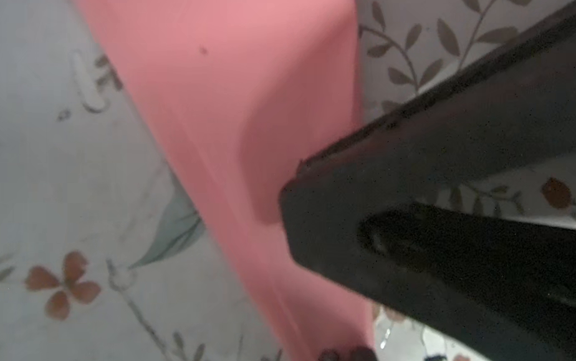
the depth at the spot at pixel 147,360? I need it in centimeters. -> 9.9 cm
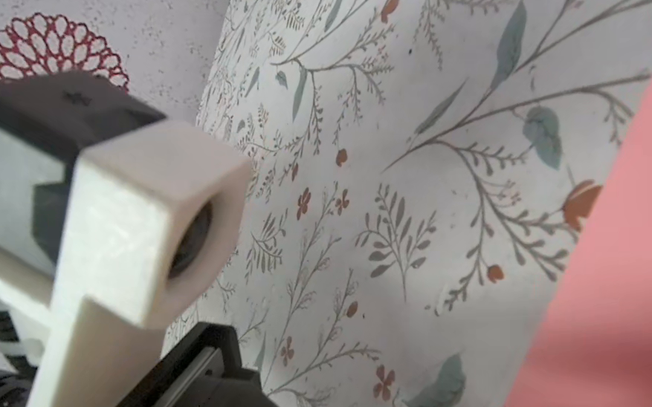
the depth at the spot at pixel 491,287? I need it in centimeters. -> 14.5 cm
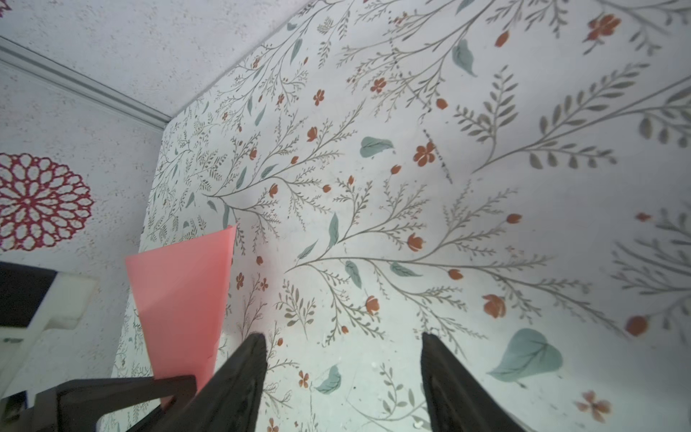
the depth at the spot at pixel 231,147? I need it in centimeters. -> 35.7 cm
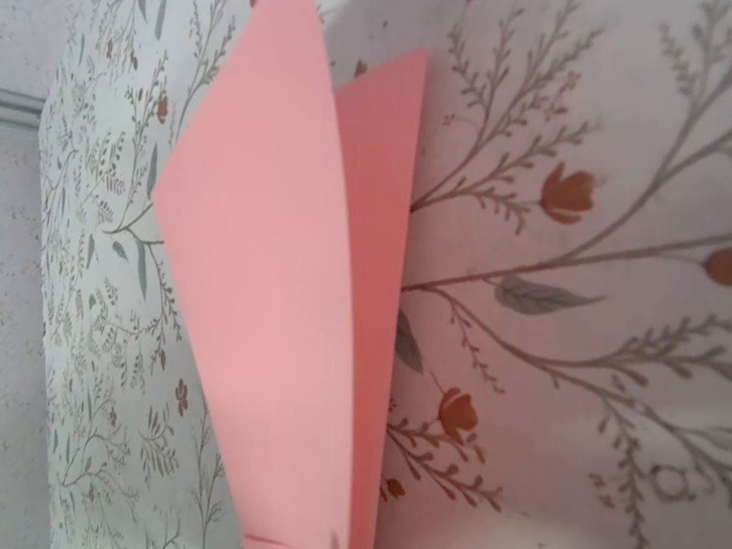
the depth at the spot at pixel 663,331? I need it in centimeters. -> 9.0 cm
